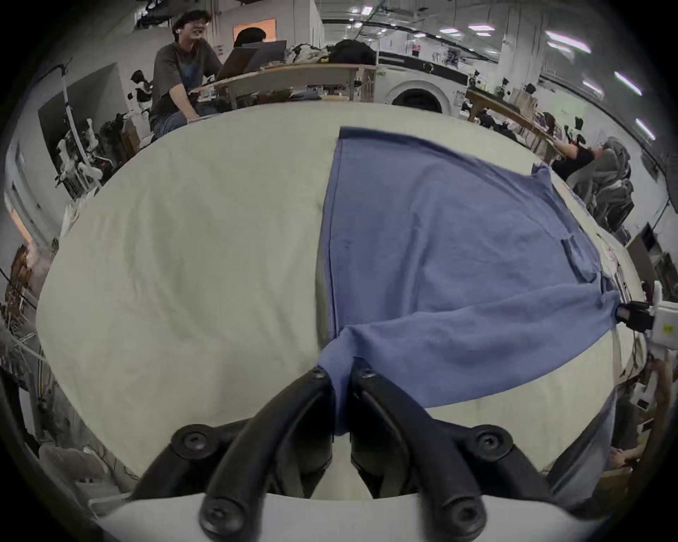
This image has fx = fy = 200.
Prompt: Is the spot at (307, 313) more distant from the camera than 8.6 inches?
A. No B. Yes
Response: A. No

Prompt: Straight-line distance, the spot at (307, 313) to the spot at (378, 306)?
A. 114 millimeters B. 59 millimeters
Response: B. 59 millimeters

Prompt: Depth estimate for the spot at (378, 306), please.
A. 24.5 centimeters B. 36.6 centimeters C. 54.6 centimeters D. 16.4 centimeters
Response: D. 16.4 centimeters

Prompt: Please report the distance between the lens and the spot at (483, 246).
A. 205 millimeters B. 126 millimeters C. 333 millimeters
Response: A. 205 millimeters

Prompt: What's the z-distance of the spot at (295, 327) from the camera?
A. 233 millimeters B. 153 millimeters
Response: B. 153 millimeters

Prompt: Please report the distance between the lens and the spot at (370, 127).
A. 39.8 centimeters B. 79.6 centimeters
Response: A. 39.8 centimeters

